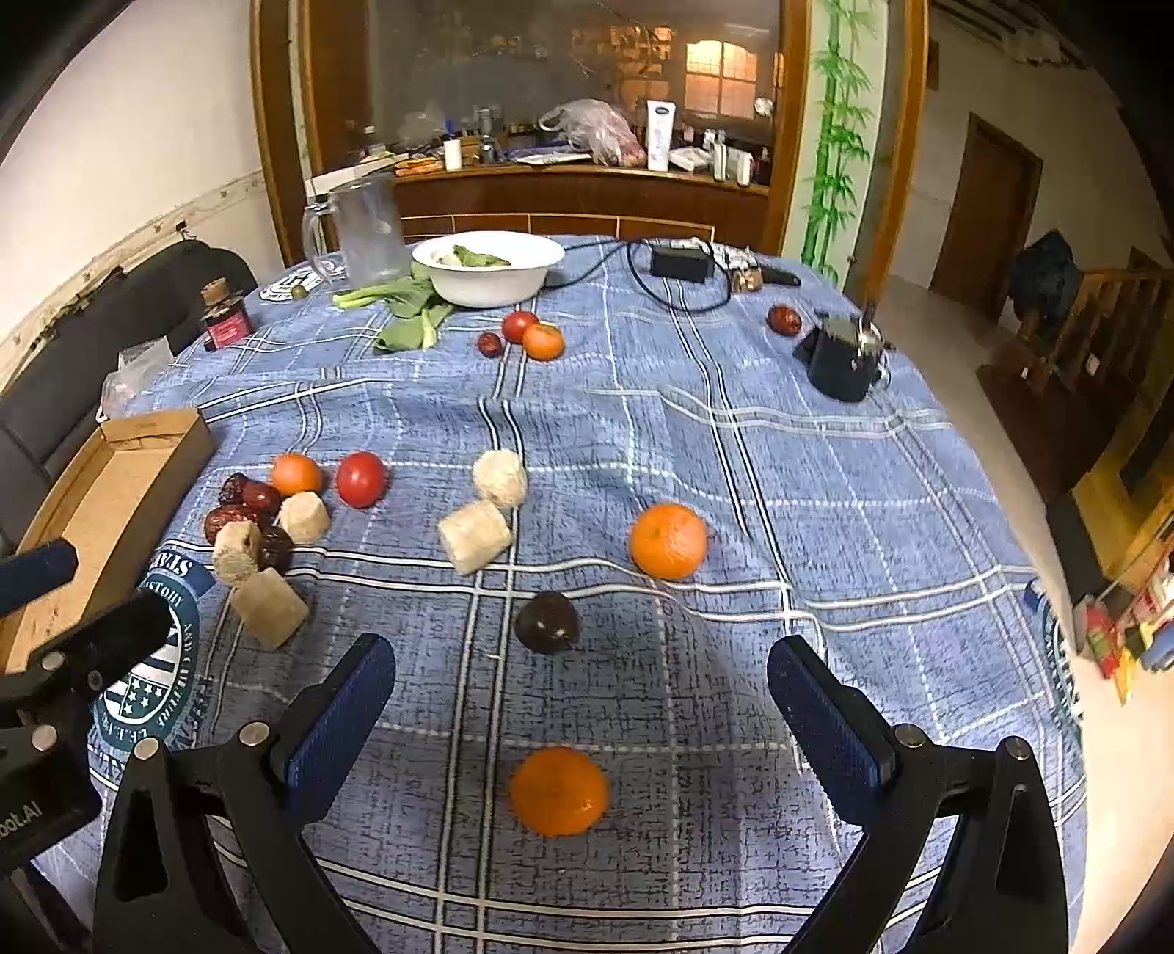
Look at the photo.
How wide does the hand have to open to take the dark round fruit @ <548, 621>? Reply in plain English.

Around 2.7 cm across.

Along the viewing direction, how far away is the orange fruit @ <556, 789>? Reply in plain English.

The depth is 12.9 cm.

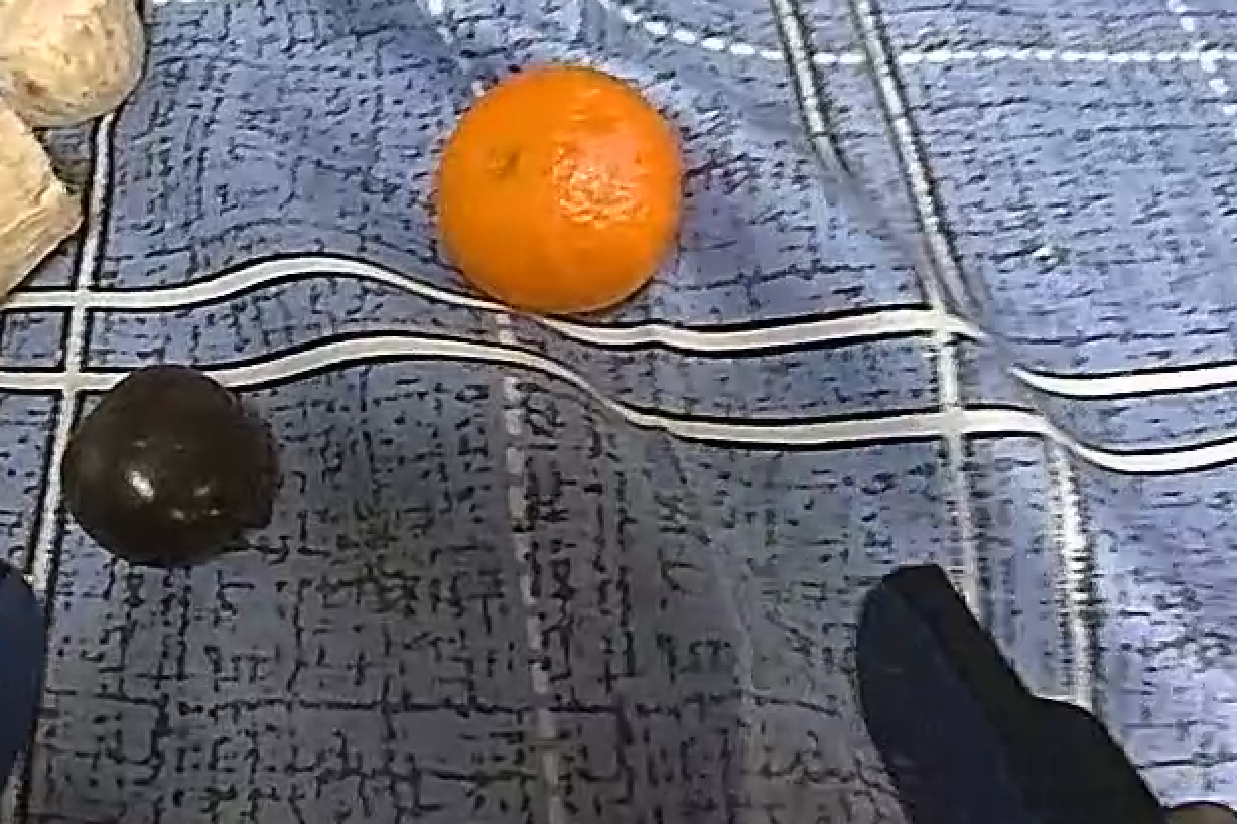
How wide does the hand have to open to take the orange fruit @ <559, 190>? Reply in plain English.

Around 3.5 cm across.

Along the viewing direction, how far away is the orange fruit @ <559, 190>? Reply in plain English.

The depth is 16.7 cm.

